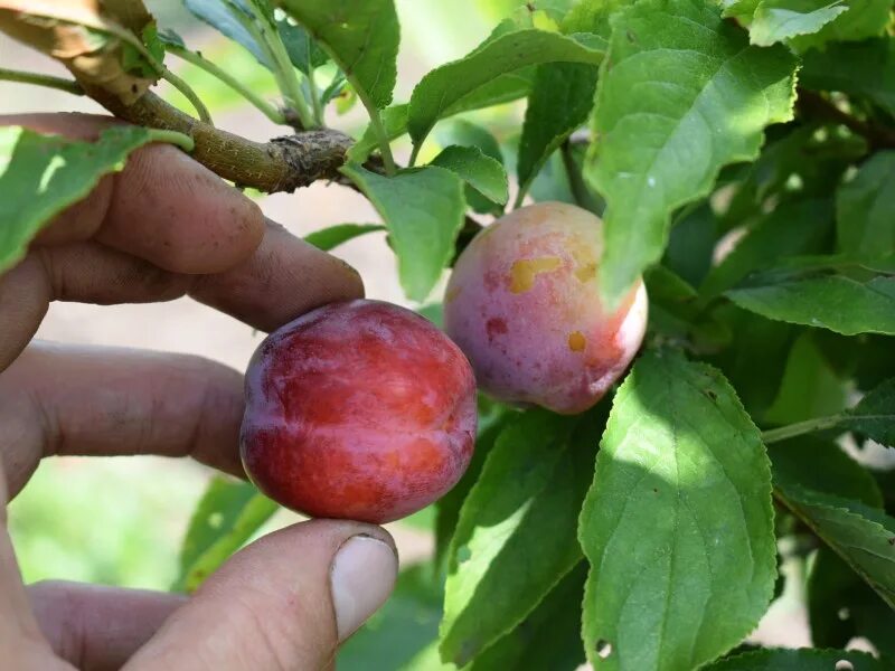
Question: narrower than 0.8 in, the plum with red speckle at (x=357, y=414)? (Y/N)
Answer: N

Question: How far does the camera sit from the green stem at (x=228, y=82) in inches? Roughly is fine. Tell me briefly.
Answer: The green stem at (x=228, y=82) has a depth from the camera of 11 in.

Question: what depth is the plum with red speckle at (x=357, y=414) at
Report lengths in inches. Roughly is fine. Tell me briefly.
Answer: In camera coordinates, the plum with red speckle at (x=357, y=414) has a depth of 10 in.

